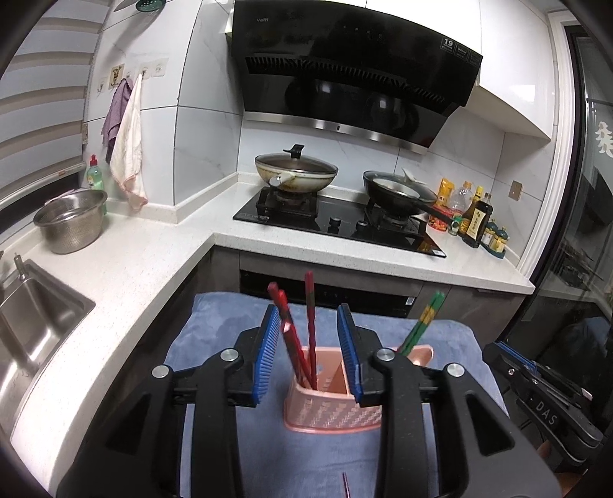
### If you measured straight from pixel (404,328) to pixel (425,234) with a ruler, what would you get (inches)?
21.4 inches

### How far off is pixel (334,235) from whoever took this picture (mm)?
751 millimeters

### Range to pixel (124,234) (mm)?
539 millimeters

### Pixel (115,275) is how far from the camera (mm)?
392 millimeters

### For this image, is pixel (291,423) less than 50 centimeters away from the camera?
yes

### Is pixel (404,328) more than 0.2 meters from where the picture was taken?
yes

